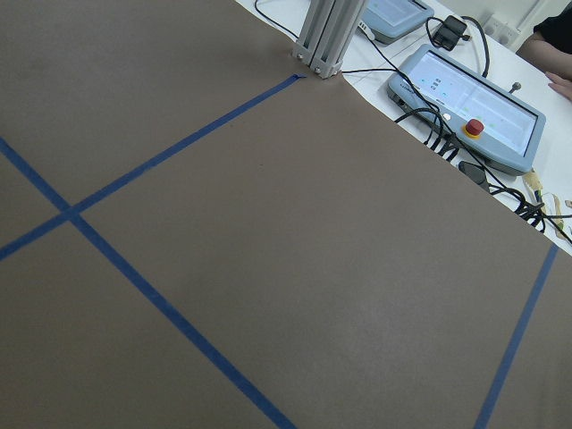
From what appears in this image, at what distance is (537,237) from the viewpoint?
1.725 ft

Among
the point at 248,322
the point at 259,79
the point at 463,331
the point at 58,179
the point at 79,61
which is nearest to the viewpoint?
the point at 248,322

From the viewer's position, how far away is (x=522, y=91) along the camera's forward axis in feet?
3.126

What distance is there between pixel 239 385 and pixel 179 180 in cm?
20.8

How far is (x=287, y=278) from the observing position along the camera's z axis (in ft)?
1.292

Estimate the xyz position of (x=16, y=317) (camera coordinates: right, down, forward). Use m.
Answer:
(-0.204, 0.079, 0.310)

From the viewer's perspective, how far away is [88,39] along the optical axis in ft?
1.633

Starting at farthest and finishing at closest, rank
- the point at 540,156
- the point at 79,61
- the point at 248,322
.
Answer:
1. the point at 540,156
2. the point at 79,61
3. the point at 248,322

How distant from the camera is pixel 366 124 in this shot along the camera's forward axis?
0.556 metres

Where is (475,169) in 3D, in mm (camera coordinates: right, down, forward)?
(333, -77, 730)

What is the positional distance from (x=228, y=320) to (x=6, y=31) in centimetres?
41.8

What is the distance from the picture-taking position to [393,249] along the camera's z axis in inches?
17.69

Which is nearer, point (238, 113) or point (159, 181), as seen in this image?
point (159, 181)

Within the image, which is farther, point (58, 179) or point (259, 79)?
point (259, 79)

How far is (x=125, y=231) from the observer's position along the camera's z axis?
1.227ft

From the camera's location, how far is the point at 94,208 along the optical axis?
0.378 m

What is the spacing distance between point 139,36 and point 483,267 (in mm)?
507

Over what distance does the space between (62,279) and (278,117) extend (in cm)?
30.3

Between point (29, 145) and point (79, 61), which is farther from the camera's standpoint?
point (79, 61)

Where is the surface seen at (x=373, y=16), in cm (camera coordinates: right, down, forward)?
(18.4, -42.1, 88.3)

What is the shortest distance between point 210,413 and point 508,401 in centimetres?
27.6

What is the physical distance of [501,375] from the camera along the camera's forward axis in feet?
1.312

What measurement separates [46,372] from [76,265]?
0.085 m
